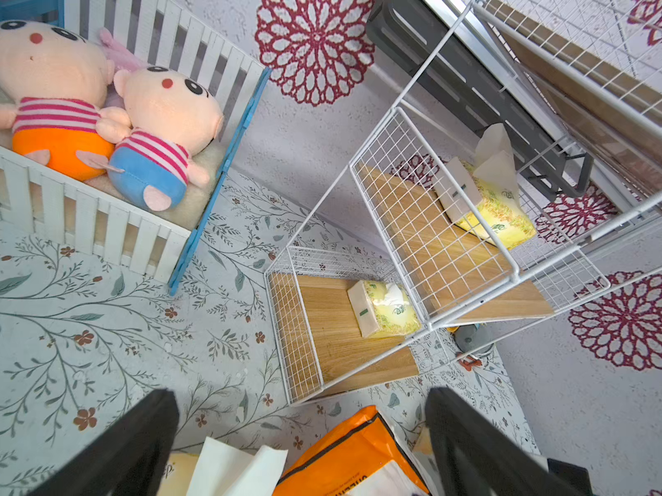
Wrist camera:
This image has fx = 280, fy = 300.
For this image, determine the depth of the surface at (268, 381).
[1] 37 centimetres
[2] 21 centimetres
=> 1
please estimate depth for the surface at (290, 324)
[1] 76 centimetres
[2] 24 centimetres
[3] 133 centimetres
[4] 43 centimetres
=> 4
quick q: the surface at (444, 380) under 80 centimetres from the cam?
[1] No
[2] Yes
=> 2
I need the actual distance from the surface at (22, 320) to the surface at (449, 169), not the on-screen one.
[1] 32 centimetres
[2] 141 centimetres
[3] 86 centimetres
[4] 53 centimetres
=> 4
